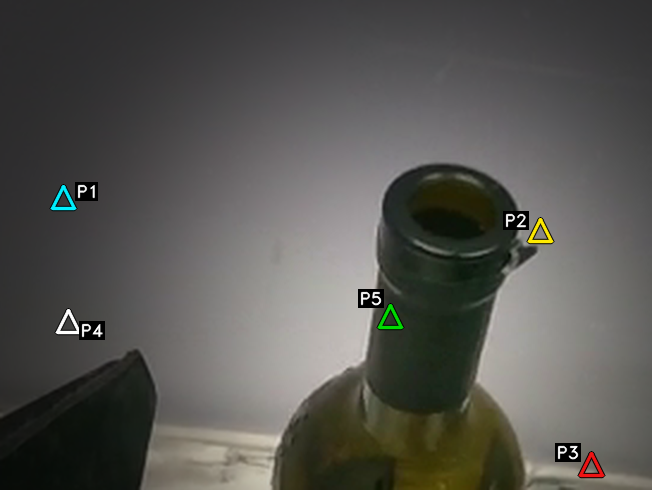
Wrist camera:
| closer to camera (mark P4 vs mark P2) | mark P2 |
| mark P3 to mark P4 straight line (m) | 0.27 |
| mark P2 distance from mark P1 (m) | 0.20 |
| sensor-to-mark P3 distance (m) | 0.48 |
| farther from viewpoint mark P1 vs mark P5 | mark P1 |
